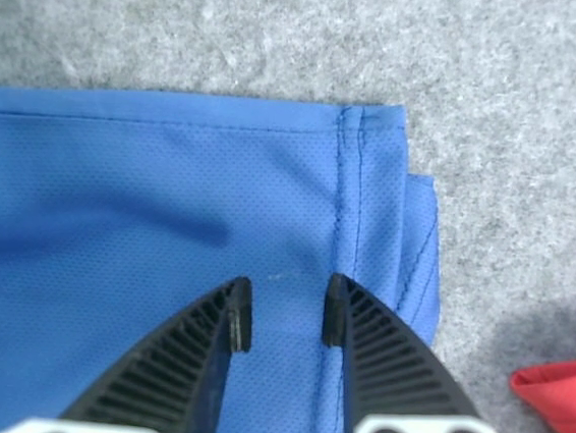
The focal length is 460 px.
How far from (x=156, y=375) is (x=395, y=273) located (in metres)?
0.07

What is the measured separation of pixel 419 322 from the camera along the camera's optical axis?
5.48 inches

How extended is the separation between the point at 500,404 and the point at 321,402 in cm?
5.6

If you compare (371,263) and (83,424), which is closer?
(83,424)

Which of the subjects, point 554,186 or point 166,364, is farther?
point 554,186

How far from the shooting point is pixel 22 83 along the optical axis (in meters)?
0.14

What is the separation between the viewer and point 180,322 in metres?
0.10

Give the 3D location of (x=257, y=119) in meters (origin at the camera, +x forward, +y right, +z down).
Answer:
(0.137, -0.009, -0.029)

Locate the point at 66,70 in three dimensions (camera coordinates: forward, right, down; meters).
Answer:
(0.141, -0.068, -0.045)

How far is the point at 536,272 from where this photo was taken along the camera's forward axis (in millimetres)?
144

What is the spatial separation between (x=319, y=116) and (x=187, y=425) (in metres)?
0.09

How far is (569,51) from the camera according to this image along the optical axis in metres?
0.14

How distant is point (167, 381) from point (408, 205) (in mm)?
85

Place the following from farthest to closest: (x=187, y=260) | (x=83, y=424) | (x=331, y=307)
(x=187, y=260) > (x=331, y=307) > (x=83, y=424)

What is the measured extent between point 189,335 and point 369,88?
0.297ft

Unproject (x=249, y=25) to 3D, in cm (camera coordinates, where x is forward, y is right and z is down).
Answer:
(14.1, -1.2, -5.9)

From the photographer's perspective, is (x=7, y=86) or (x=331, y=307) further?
(x=7, y=86)

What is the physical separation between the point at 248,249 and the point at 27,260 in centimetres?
6.5

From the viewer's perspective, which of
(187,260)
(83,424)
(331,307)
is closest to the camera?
(83,424)

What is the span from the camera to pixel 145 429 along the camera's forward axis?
75 mm

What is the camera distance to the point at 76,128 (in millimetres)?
136

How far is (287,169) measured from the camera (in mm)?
138

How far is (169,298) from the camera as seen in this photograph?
0.440ft
